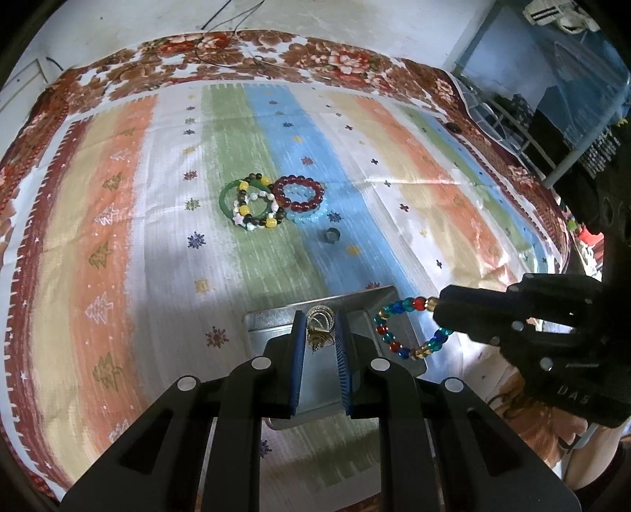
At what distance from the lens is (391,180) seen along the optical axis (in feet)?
1.408

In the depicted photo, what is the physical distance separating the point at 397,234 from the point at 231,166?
0.275m

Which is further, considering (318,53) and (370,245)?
(318,53)

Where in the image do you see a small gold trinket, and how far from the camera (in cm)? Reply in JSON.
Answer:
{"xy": [320, 329], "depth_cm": 11.9}

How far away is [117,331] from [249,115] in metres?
0.443

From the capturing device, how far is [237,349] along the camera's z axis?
21.9 cm

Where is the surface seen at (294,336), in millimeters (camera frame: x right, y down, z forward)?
(-10, 32, 97)

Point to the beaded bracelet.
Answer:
(389, 335)

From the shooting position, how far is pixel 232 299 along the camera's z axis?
24.4 cm

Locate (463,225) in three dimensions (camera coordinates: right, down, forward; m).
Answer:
(0.296, -0.073, 0.435)

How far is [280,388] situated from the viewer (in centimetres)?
7.2

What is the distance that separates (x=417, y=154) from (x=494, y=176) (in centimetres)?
40.0

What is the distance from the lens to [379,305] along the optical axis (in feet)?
0.793

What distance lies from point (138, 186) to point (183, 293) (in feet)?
0.627

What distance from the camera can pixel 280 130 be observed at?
0.410m

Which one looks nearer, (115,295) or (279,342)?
(279,342)

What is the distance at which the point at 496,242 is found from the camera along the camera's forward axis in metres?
0.446

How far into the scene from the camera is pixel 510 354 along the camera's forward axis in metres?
0.085

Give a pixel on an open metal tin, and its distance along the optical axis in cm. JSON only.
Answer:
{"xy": [272, 329], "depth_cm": 22.1}

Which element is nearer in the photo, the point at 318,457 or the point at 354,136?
the point at 318,457

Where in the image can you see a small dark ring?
(332, 235)
